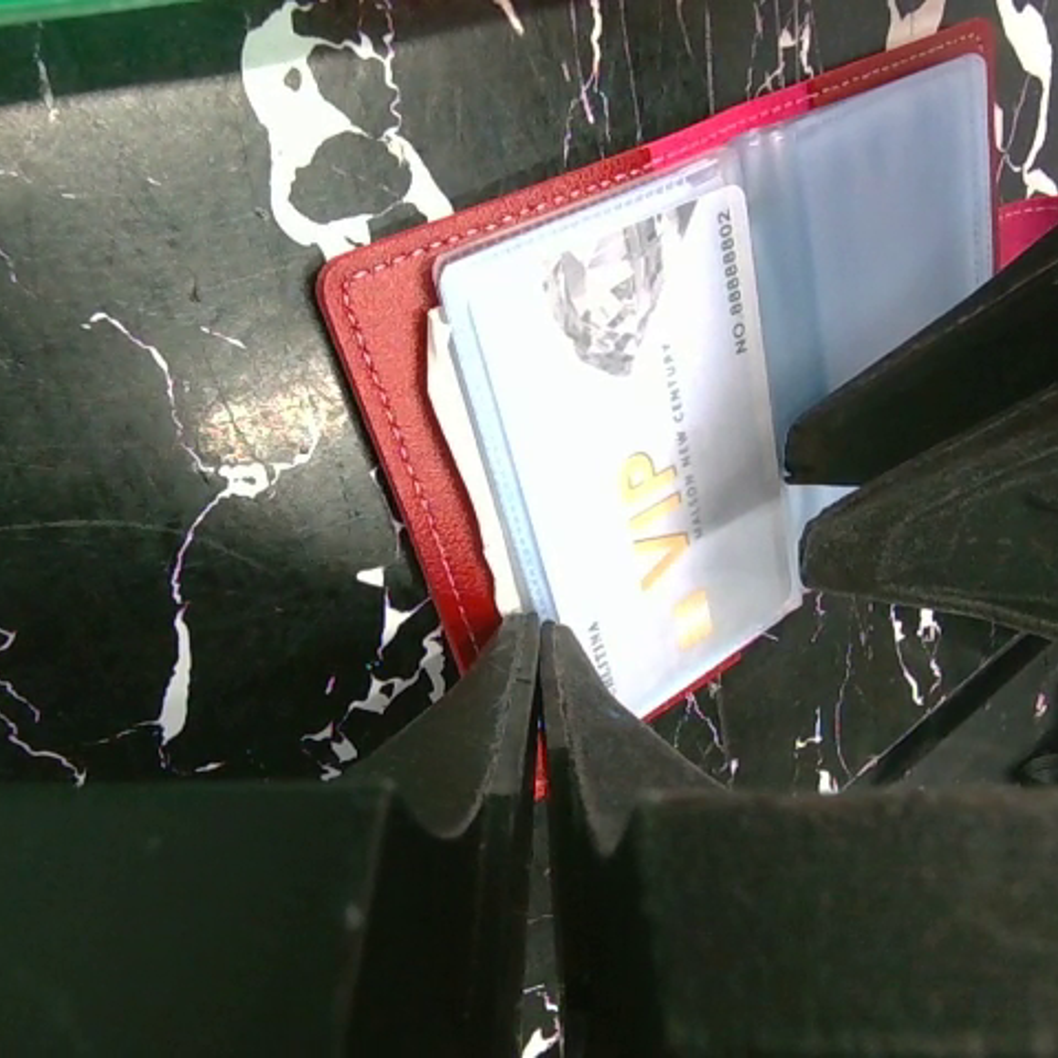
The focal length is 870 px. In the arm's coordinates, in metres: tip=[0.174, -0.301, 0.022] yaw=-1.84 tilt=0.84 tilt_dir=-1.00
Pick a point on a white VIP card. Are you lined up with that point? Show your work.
White VIP card: pixel (605, 331)
Going straight down, the gripper lands at: (514, 629)
Gap right in the picture ≈ 0.009 m
Gap up in the picture ≈ 0.052 m
Picture right, in the arm's axes = (cos(yaw), sin(yaw)) = (cos(-1.84), sin(-1.84)) = (-0.266, -0.964)
Picture up, in the arm's axes = (-sin(yaw), cos(yaw)) = (0.964, -0.266)
Move = gap right × picture right + gap up × picture up = 0.009 × (-0.266, -0.964) + 0.052 × (0.964, -0.266) = (0.048, -0.023) m
New position = tip + move = (0.174, -0.301) + (0.048, -0.023) = (0.222, -0.324) m
Distance to move = √(0.048² + (-0.023)²) = 0.053 m
Lined up (within 0.02 m)? 0.053 ≥ 0.02, so no
